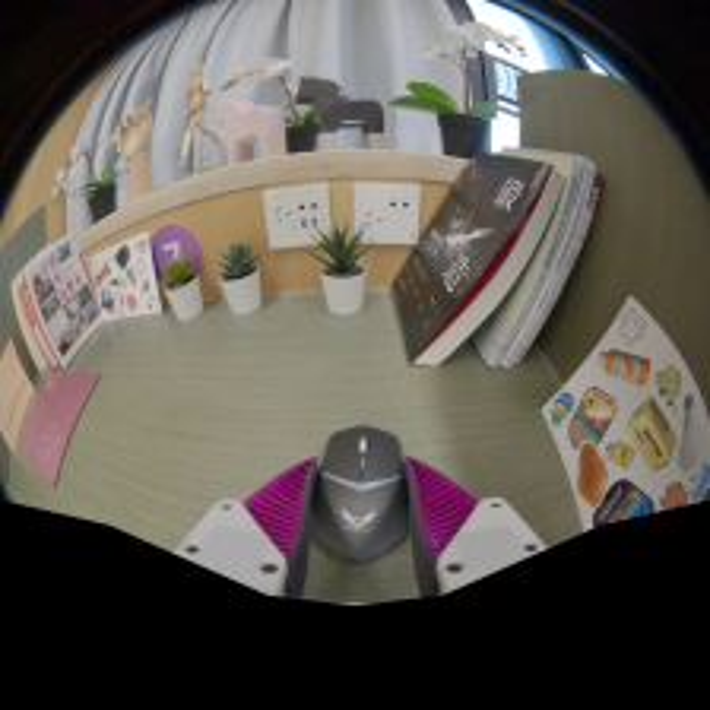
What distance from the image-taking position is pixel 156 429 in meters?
0.221

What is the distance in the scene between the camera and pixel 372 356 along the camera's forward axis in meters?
0.300

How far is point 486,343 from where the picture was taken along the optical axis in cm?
28.1

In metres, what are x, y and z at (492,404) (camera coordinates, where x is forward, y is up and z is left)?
(0.243, -0.048, -0.133)

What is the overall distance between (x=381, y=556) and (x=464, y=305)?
0.213 meters

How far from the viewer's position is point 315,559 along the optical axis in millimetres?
145

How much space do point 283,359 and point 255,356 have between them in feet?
0.118

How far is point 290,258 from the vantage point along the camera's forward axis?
0.381 m

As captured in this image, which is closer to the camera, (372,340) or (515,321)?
(515,321)

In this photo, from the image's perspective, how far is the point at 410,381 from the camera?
270 mm

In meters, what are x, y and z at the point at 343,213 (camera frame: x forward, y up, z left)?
(0.339, 0.188, 0.016)

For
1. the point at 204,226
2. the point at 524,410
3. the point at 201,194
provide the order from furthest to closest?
the point at 204,226
the point at 201,194
the point at 524,410

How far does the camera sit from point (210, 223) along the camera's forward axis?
0.337m

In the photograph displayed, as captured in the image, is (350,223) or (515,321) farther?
(350,223)

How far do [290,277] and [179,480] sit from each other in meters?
0.318

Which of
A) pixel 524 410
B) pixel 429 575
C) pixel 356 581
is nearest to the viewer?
pixel 429 575

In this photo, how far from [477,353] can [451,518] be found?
243 millimetres

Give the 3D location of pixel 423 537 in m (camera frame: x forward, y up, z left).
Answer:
(0.081, -0.065, -0.024)

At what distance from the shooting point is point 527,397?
0.244 metres

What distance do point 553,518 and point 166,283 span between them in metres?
0.546

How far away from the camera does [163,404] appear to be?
0.810 feet

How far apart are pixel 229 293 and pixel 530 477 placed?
1.339ft

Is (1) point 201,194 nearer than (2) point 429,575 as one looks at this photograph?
No
